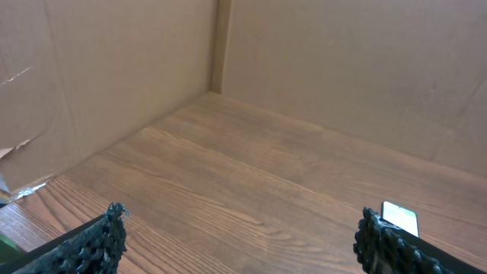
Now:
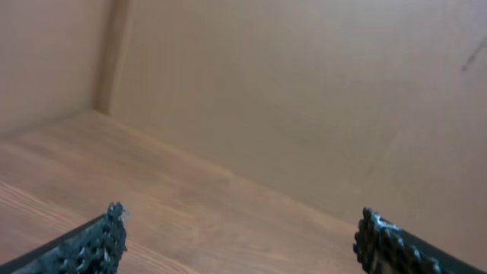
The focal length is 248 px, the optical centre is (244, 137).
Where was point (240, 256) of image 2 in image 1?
[336, 181]
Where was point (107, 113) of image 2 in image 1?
[220, 93]
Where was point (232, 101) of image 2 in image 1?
[317, 66]
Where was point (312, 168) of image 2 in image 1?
[398, 116]
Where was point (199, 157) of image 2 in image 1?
[293, 117]
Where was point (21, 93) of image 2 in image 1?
[173, 83]
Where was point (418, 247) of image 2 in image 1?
on the gripper
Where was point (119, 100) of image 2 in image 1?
[227, 80]
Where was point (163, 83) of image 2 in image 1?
[260, 61]
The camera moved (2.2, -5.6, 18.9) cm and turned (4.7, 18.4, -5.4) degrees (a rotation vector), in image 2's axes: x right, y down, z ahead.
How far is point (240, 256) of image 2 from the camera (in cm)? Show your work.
In image 1: (336, 181)
Lens distortion: small
With the camera's turn undone = (336, 181) rotated by (-4.7, -18.4, 5.4) degrees = (248, 204)
Shift in y = 204 - 256 = -52 px
Pixels from centre = 204 - 137 = 67 px
Depth = (focal length * move down - pixels from centre * move ahead) / shift = (248 * (-5.6) - 67 * 18.9) / (-52) = (-1388.8 - 1266.3) / (-52) = -2655.1 / (-52) = 51.1 cm
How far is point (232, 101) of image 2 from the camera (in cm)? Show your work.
In image 1: (317, 66)
Lens distortion: small
With the camera's turn undone = (317, 66) rotated by (-4.7, -18.4, 5.4) degrees = (240, 93)
Shift in x = 240 - 232 = 8 px, too small to triangulate
Depth by eye ≈ 72.7 cm
